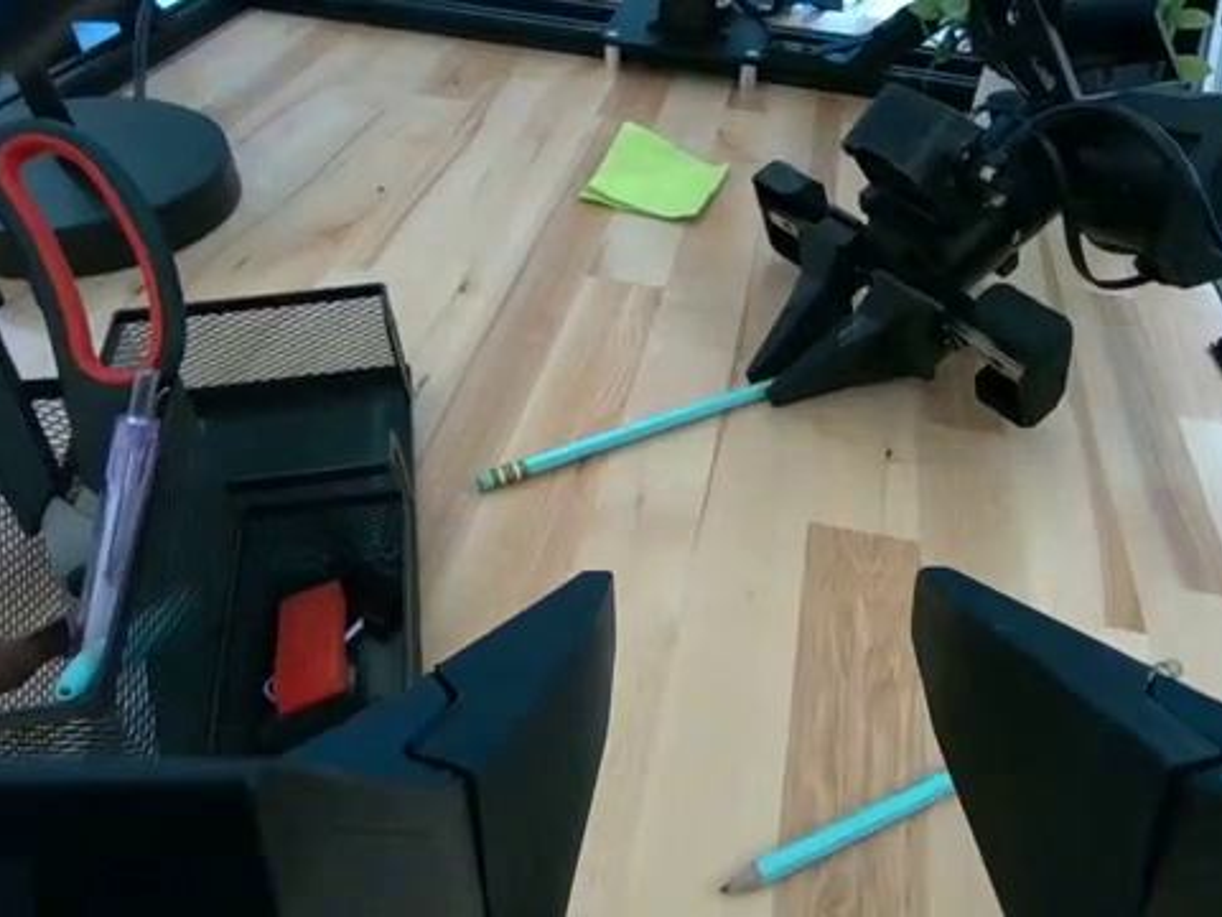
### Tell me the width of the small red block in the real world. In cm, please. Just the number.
2.2

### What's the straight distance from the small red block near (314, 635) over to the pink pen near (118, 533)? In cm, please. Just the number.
8.3

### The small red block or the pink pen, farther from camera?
small red block

